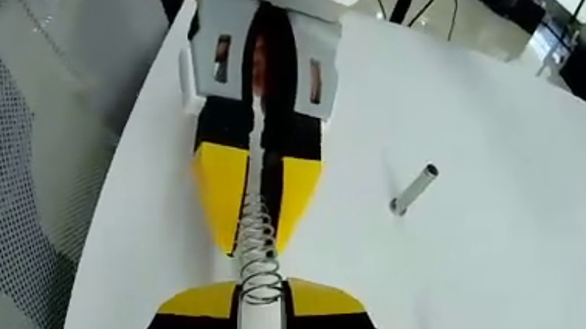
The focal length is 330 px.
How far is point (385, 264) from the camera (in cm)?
22.5
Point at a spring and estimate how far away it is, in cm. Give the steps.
Location: (256, 235)
Edge pixels: (237, 251), (274, 248)
Size in the image = √((274 - 237)² + (251 - 248)²) = 37 px
Physical size ≈ 1.6 cm
Distance from the camera = focal length · physical size / size in the image = 330 · 1.6 / 37 = 14.3 cm
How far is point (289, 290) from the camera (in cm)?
10.0
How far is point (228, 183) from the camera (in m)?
0.140
